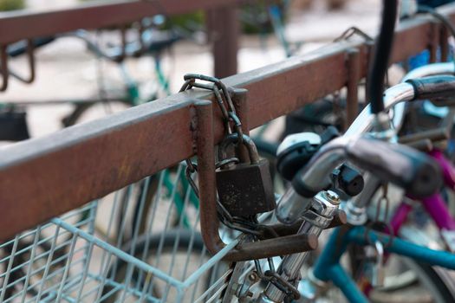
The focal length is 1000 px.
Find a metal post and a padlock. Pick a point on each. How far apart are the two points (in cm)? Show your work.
Metal post: at (224, 39), depth ≈ 332.0 cm
Padlock: at (244, 181), depth ≈ 116.5 cm
Gap in the image plane ≈ 40.8 cm
Depth gap = 332.0 − 116.5 = 215.5 cm
Straight-line distance = √(gap in the image plane² + depth gap²) = √(40.8² + 215.5²) = 219.3 cm
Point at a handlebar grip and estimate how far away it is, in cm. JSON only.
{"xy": [397, 165], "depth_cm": 92.4}
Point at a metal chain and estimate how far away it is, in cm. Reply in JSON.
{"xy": [222, 210], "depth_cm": 118.5}
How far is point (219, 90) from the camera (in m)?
1.19
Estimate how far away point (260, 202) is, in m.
1.16
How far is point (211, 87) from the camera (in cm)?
118.5
